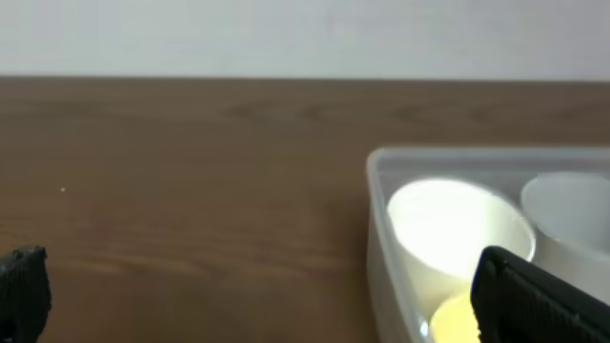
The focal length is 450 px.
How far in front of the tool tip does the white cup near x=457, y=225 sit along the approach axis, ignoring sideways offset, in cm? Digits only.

12.1

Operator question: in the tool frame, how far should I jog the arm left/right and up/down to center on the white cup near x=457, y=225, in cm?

11.1 right and 9.0 down

